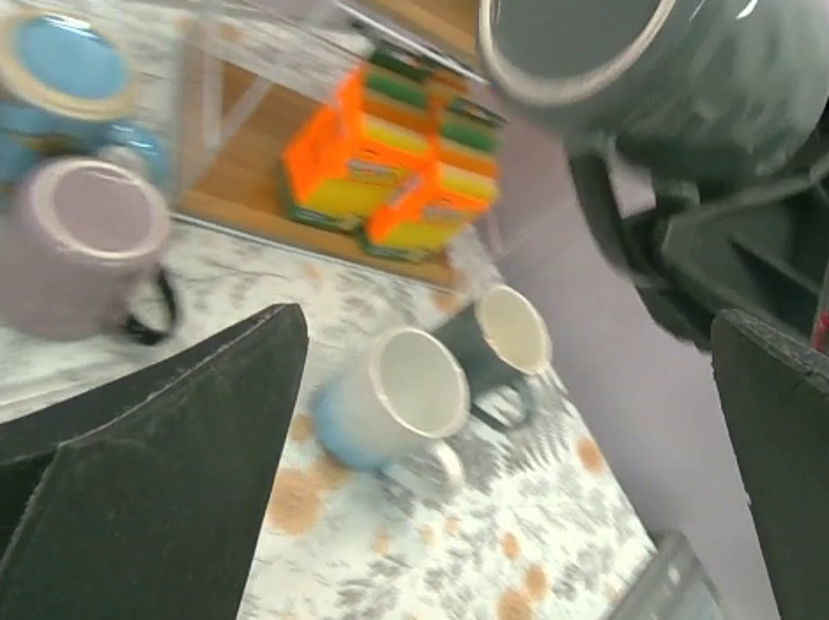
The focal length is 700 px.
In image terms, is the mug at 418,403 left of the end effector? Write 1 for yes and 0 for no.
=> 1
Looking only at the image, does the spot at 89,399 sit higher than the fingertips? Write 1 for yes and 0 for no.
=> 0
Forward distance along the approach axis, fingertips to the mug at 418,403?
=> around 6.9 in
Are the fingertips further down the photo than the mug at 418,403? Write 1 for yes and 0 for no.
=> 0
